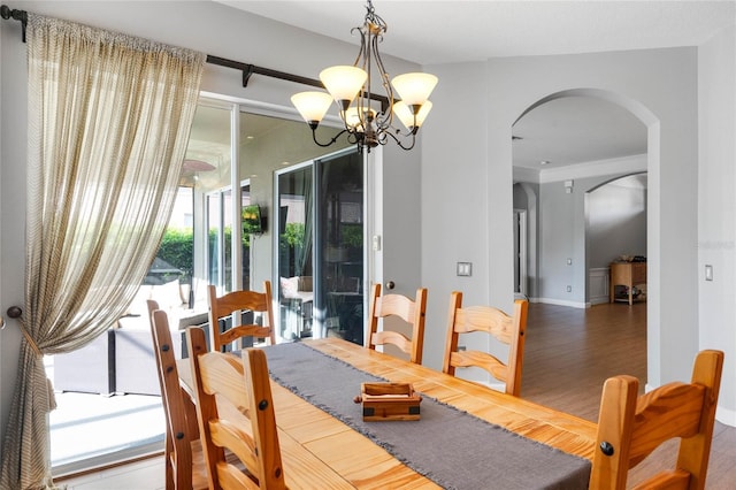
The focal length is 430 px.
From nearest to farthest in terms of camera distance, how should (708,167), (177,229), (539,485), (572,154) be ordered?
(539,485) → (177,229) → (708,167) → (572,154)

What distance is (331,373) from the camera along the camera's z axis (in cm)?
182

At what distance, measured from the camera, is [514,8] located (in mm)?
2807

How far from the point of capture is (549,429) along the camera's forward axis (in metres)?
1.26

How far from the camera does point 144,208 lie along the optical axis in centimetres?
243

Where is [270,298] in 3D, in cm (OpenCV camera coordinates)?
(-57, 31, 253)

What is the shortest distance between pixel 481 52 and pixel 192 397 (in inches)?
128

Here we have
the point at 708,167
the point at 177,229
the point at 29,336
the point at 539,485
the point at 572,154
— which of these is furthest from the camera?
the point at 572,154

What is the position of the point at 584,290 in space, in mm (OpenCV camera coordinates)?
(4209, 882, 8375)

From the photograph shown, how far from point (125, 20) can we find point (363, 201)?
78.8 inches

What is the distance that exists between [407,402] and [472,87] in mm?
3066

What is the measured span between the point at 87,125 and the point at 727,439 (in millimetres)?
4347

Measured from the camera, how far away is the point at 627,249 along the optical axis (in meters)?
9.76

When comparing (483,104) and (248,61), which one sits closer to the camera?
(248,61)

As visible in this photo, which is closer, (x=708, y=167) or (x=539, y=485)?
(x=539, y=485)

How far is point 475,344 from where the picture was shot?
366cm

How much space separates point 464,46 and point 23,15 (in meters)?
2.78

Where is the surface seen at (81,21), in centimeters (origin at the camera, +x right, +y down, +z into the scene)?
(-154, -120, 231)

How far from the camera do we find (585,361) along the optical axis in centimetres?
468

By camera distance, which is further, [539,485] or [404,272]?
[404,272]

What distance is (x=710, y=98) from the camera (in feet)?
10.7

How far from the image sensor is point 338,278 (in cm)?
365

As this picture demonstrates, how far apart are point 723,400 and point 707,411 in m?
3.13
